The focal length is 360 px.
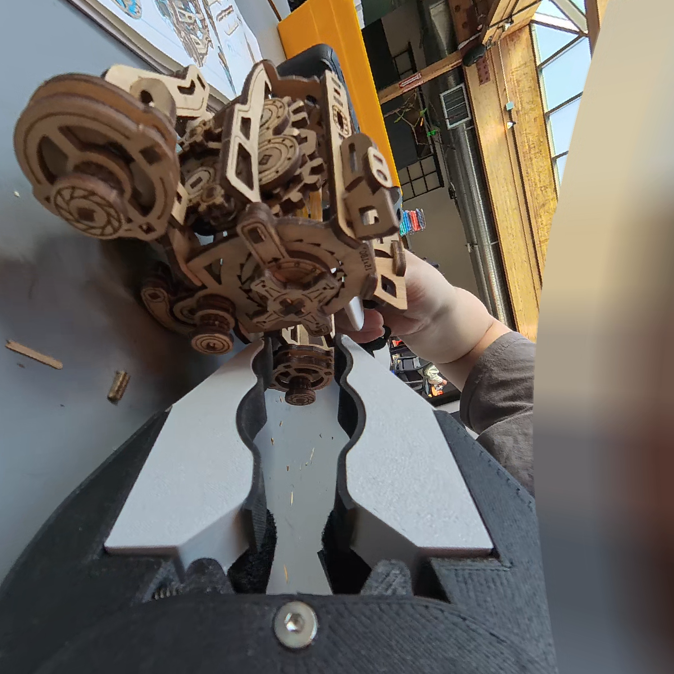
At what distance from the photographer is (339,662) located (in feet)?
0.140

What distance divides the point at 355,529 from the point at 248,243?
0.072m

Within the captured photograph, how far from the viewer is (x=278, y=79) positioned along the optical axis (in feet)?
0.430

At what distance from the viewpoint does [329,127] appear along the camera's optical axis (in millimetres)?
112

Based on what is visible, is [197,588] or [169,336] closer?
[197,588]

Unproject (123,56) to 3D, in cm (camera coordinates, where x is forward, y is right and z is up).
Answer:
(15.5, -8.9, 11.4)

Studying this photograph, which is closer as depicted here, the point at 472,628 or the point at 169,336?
the point at 472,628

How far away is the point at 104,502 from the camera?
65mm

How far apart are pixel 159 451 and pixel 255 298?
53 millimetres

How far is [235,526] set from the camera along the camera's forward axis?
6.5cm

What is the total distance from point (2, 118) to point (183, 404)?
0.286 ft

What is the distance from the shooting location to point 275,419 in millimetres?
193

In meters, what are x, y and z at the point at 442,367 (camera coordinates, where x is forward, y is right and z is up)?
(0.472, 0.132, -0.042)

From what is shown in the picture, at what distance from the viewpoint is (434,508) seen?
0.225ft

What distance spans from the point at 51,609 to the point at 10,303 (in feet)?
0.219

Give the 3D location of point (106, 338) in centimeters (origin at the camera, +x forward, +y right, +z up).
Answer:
(10.2, -6.8, -0.1)

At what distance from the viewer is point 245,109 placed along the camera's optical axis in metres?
0.106

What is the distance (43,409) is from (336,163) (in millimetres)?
96

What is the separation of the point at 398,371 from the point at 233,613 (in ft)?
15.492

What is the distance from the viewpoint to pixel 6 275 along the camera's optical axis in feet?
0.264
